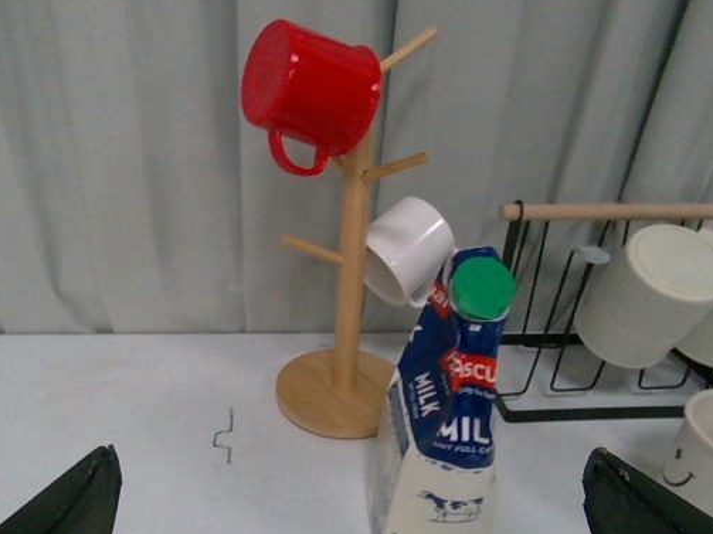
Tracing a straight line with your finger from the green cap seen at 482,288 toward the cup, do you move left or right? Left.
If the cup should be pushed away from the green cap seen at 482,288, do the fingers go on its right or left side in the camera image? Right.
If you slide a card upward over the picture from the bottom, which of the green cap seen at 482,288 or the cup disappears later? The cup.
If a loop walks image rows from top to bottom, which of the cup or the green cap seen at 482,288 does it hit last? The green cap.
